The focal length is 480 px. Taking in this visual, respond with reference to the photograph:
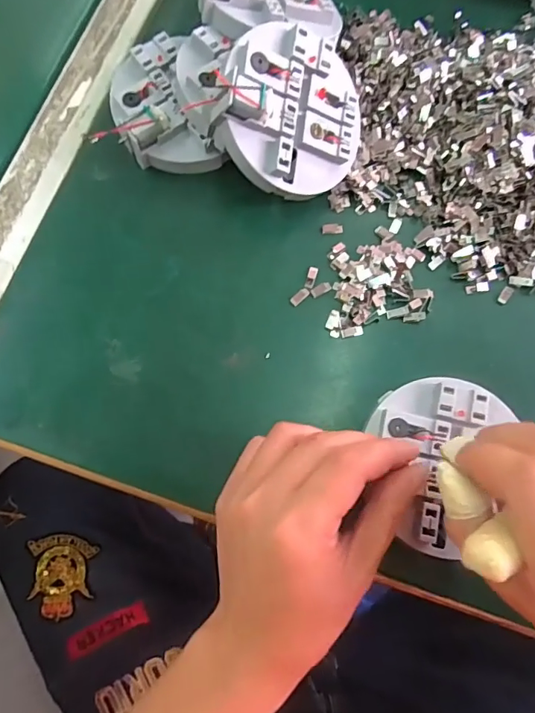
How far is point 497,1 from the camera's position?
40.0cm

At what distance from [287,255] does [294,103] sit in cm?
9.4

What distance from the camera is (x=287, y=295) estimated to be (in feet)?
1.042

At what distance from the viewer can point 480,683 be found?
1.311 ft

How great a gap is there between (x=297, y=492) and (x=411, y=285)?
0.564 feet

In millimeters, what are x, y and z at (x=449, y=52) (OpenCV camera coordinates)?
(139, -233, 363)

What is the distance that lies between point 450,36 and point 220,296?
283mm

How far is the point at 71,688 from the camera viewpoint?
0.434 meters

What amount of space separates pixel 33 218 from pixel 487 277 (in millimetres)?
315

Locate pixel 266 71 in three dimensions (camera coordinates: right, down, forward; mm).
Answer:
(-1, -171, 286)

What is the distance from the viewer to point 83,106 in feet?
1.155

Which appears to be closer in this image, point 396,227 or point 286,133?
point 286,133

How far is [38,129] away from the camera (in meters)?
0.345

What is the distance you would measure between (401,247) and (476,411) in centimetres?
12.2

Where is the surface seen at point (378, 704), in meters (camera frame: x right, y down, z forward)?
(0.094, 0.294, 0.401)

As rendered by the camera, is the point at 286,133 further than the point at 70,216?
No

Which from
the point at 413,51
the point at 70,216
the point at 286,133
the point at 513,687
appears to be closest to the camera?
the point at 286,133

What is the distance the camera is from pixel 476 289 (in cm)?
32.7

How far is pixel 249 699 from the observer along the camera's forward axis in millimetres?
227

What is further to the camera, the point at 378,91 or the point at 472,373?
the point at 378,91

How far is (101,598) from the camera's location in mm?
450

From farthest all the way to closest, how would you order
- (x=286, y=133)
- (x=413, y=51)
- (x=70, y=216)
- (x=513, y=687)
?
1. (x=513, y=687)
2. (x=413, y=51)
3. (x=70, y=216)
4. (x=286, y=133)

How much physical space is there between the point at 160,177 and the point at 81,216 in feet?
0.202
